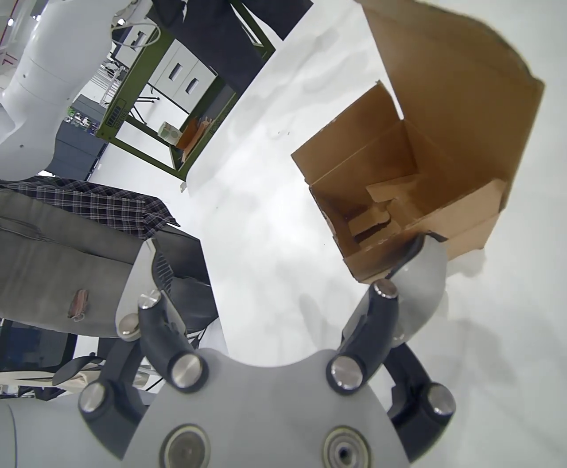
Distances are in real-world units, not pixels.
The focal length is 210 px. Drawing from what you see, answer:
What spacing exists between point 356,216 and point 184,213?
70.82 inches

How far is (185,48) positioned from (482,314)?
1.97 meters

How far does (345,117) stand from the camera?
0.15 metres

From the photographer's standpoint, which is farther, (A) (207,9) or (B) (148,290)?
(A) (207,9)

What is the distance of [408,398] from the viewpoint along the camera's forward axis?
6.9 cm

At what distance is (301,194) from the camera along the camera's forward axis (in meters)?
0.28

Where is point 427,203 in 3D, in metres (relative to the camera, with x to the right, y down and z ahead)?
(0.132, -0.018, 0.176)

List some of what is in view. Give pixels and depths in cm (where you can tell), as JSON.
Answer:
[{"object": "carton", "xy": [421, 177]}, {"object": "table", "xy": [248, 222], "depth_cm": 33.7}]

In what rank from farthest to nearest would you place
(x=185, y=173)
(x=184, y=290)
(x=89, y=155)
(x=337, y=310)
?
(x=89, y=155) → (x=185, y=173) → (x=184, y=290) → (x=337, y=310)

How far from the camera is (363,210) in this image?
21.2 centimetres

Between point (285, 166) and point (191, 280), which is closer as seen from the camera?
point (285, 166)

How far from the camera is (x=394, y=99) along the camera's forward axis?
23.1 centimetres

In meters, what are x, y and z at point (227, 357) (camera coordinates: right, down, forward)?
(-0.015, 0.040, 0.062)

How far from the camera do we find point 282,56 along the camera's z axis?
0.40 metres

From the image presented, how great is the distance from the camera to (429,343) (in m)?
0.16

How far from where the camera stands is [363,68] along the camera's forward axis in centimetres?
27.0

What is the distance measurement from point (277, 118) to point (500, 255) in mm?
344

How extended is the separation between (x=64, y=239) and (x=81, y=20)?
450 millimetres
